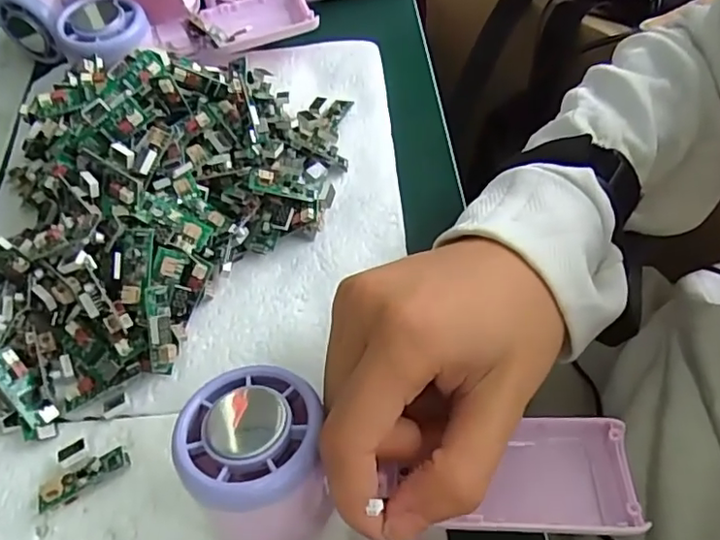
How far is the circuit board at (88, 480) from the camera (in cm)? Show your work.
Endpoints: (37, 504), (128, 453)
Real size: about 4.6 cm
Size in pixels = sqrt((128 - 37)^2 + (504 - 453)^2) = 104 px
Focal length: about 590 px
Distance from the camera = focal length * real size / size in pixels = 590 * 4.6 / 104 = 26.1 cm
